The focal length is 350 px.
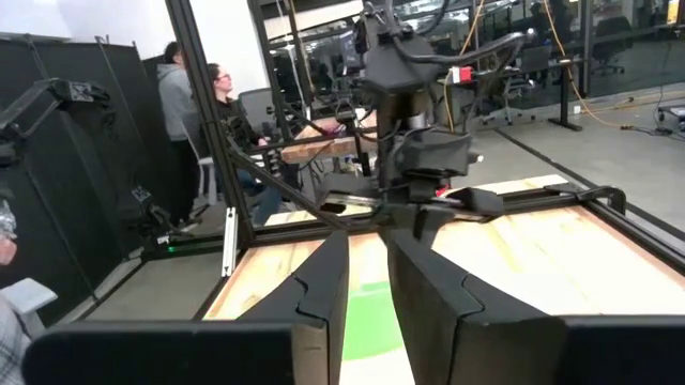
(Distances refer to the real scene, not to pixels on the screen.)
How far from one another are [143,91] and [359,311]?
11.004 feet

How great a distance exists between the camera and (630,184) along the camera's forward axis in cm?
246.4

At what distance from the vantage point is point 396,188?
0.329 m

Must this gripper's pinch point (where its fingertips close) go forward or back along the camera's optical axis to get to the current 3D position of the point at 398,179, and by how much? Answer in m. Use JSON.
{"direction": "forward", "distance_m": 0.219}

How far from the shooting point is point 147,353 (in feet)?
0.112

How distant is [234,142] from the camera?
753 mm

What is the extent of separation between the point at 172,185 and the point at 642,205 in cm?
372.3

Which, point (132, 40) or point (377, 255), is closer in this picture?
point (377, 255)

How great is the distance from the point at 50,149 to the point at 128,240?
894mm

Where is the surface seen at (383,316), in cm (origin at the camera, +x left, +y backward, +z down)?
(-6.2, -51.5, 18.6)

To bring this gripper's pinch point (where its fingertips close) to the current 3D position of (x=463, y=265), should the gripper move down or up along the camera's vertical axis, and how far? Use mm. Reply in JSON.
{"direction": "down", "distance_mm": 110}

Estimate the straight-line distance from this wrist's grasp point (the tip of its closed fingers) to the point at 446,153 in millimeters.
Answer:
210

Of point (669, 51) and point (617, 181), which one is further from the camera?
point (669, 51)

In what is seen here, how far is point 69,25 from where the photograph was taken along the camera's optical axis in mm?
2979

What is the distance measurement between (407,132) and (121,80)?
3.270 meters

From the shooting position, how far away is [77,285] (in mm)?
2283

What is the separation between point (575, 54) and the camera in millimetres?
3746

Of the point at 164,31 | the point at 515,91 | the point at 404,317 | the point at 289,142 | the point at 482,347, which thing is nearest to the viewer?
the point at 482,347

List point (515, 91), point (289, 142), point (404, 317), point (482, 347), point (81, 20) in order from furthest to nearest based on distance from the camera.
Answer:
point (515, 91), point (81, 20), point (289, 142), point (404, 317), point (482, 347)

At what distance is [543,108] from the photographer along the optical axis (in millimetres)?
4131

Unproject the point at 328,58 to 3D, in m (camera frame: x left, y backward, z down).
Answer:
(0.144, -3.647, -1.387)

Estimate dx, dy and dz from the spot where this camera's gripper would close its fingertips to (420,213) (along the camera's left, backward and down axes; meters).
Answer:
(-0.063, -0.220, 0.003)

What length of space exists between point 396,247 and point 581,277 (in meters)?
0.549

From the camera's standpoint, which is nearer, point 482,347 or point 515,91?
point 482,347

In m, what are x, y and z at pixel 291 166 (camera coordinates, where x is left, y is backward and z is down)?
(0.270, -1.881, -0.131)

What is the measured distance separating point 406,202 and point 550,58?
4.240 metres

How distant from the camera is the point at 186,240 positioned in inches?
34.35
